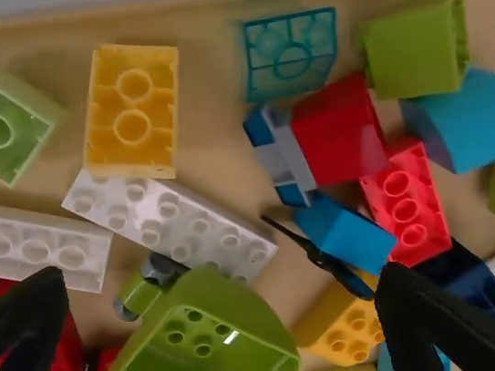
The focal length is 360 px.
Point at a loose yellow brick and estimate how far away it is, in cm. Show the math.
Pixel: (131, 139)
Opposite edges: (129, 177), (133, 46)
Apparent span = sqrt((133 - 129)^2 + (177 - 46)^2) = 131 px
Real span ≈ 5.0 cm
Distance = focal length * real span / apparent span = 360 * 5.0 / 131 = 13.7 cm
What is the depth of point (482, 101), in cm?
14.3
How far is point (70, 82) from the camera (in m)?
0.146
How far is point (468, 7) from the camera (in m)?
0.153
